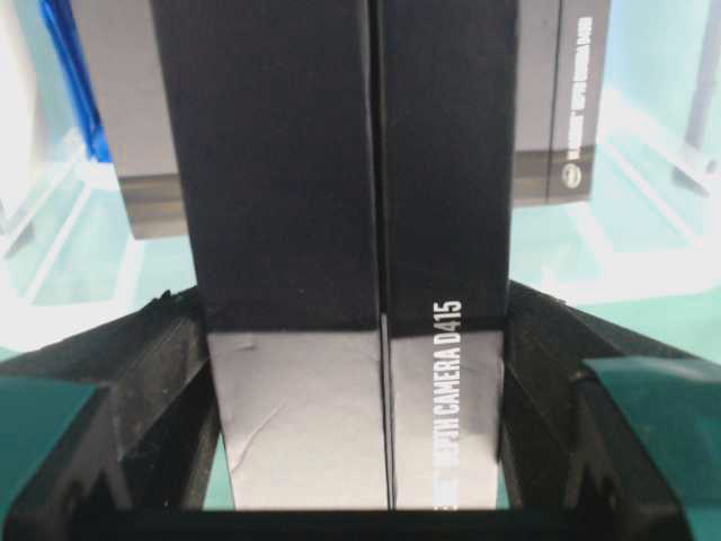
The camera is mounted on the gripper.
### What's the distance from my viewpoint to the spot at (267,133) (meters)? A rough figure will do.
About 0.12 meters

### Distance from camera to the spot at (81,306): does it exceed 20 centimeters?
Yes

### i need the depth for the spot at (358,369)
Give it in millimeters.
About 138 millimeters

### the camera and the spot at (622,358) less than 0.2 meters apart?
Yes

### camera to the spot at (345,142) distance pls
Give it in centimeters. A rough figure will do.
About 12 centimeters

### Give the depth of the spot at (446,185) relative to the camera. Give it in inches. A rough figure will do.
About 5 inches

